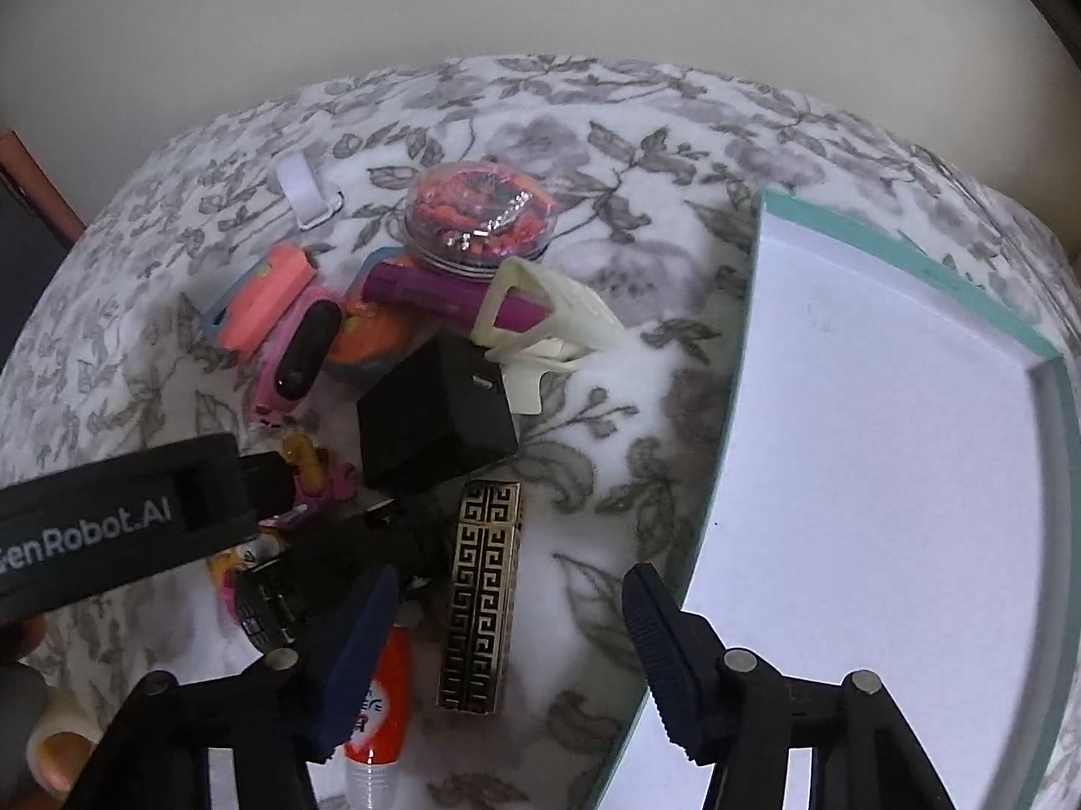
<question>Hey, can you tell me if the gold-and-black patterned case at (487,527) is narrower than 41 millimetres?
Options: Yes | No</question>
<answer>Yes</answer>
<question>Tell me whether the plastic bottle at (375,746) needs to go down or up in the image to reach the gold-and-black patterned case at (487,527).
Options: up | down</question>
<answer>up</answer>
